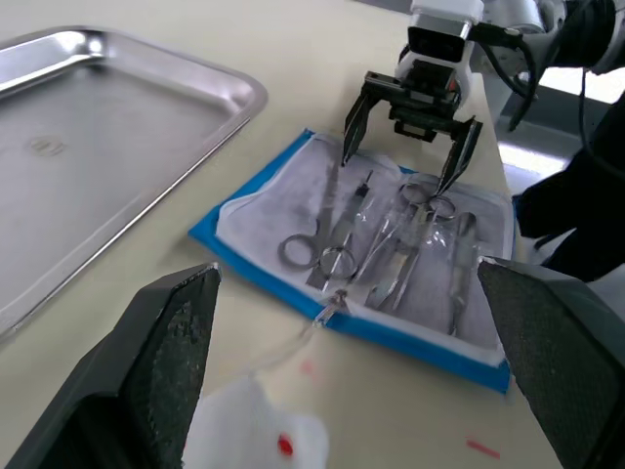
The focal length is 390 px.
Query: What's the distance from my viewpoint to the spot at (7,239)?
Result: 8.3in
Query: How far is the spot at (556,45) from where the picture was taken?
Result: 12.6in
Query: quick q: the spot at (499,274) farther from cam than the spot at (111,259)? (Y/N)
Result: N
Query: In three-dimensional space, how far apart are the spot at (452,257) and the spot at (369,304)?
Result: 2.9in
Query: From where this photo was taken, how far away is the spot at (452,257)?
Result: 9.8in
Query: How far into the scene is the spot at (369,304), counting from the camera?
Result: 8.5in
